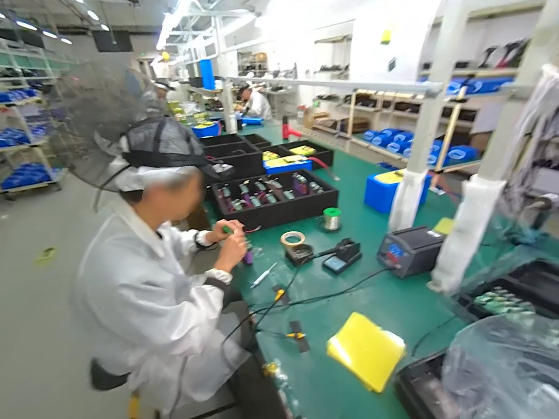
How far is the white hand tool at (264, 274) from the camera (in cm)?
83.9
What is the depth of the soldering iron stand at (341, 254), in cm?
87.8
